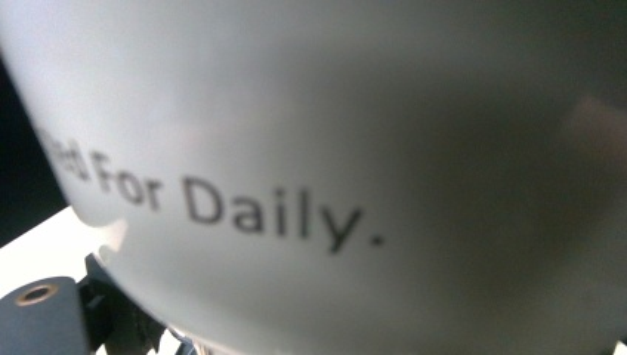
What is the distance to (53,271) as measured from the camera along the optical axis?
33.4cm

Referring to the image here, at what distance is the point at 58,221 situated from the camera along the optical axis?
1.317ft

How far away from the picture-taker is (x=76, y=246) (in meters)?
0.363

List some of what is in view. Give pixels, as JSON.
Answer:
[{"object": "tumbler wall", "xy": [355, 148]}]

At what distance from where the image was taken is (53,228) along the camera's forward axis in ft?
1.278
